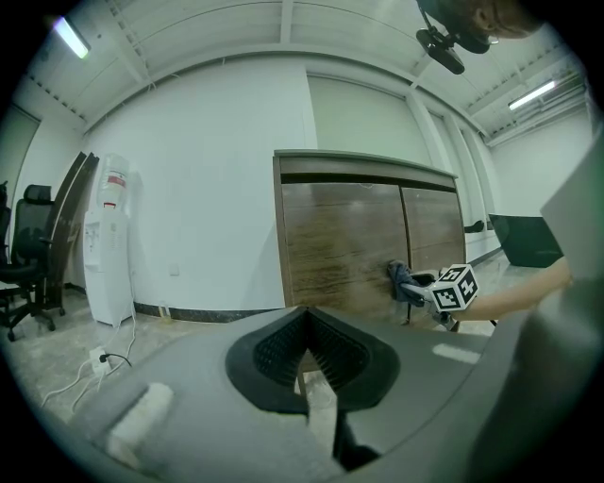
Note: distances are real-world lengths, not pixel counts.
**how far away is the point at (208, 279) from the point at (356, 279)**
86.9 centimeters

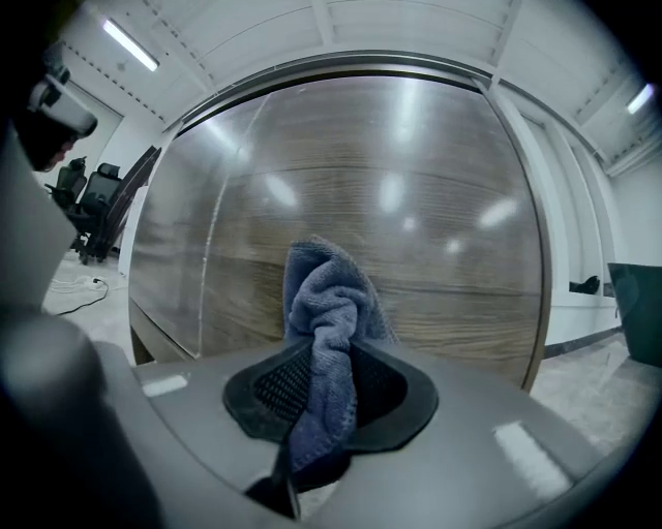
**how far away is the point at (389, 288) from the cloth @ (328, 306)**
4.7 centimeters

